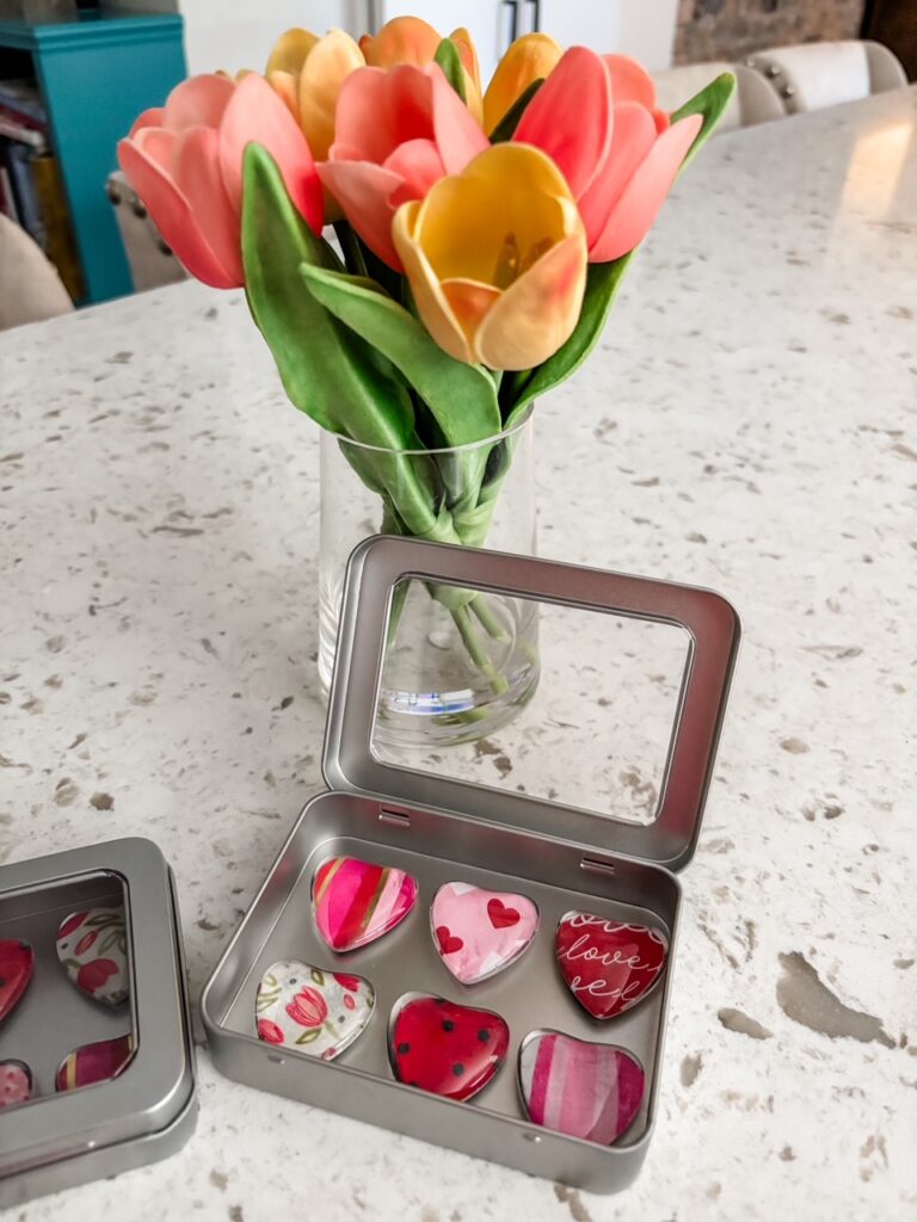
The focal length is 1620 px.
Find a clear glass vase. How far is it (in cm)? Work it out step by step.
Pixel: (434, 622)
Opposite edges: (420, 451), (455, 742)
Span in the image = √((455 - 420)² + (742 - 451)²) = 293 px
True span ≈ 8.3 cm
Distance from the camera = focal length × true span / span in the image = 1620 × 8.3 / 293 = 45.9 cm
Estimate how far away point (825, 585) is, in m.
0.550
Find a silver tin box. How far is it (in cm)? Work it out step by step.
Pixel: (486, 861)
Opposite edges: (393, 1124), (578, 567)
Span in the image = √((578 - 393)² + (1124 - 567)²) = 587 px
True span ≈ 15.3 cm
Distance from the camera = focal length × true span / span in the image = 1620 × 15.3 / 587 = 42.2 cm
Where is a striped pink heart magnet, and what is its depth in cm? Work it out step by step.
Pixel: (579, 1085)
Opposite edges: (518, 1059), (635, 1112)
Span in the image = √((635 - 518)² + (1112 - 1059)²) = 128 px
True span ≈ 3.1 cm
Distance from the camera = focal length × true span / span in the image = 1620 × 3.1 / 128 = 39.2 cm
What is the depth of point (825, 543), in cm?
57.1
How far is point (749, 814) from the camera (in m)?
0.460
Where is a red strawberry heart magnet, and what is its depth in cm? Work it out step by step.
Pixel: (447, 1047)
Opposite edges: (389, 1034), (504, 1057)
Span in the image = √((504 - 389)² + (1057 - 1034)²) = 117 px
True span ≈ 2.8 cm
Distance from the camera = focal length × true span / span in the image = 1620 × 2.8 / 117 = 38.8 cm
